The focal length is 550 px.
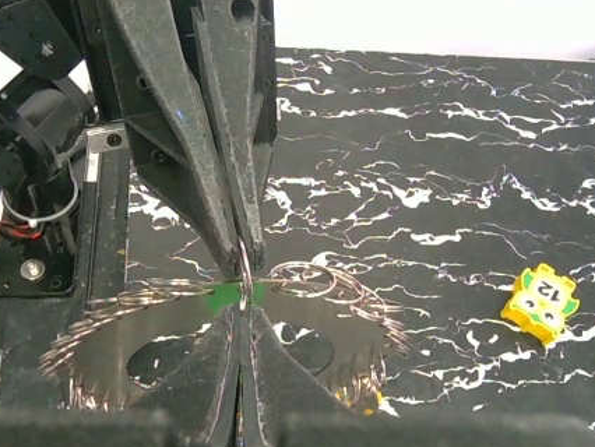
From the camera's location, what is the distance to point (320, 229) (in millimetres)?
538

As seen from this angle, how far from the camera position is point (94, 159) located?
0.544 metres

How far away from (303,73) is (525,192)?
0.286 meters

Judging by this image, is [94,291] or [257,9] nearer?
[257,9]

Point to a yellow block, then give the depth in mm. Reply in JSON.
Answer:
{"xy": [541, 301], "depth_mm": 514}

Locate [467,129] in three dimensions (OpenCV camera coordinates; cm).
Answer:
(19.7, -11.0, 66.4)

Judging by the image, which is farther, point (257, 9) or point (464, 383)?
point (464, 383)

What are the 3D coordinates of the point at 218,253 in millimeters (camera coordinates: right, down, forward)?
(-24, 9, 164)

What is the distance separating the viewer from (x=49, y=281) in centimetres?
44.8

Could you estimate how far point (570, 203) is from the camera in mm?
623

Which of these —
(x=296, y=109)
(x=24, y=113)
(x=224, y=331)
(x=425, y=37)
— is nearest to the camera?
(x=224, y=331)

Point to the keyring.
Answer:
(245, 273)

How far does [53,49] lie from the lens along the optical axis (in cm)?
28.6

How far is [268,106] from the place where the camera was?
0.212 meters

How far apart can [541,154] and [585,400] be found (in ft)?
0.960

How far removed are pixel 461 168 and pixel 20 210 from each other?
1.491 feet

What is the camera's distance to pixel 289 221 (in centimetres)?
53.7

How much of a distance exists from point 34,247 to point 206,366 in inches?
16.64

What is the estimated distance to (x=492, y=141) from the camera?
0.658m
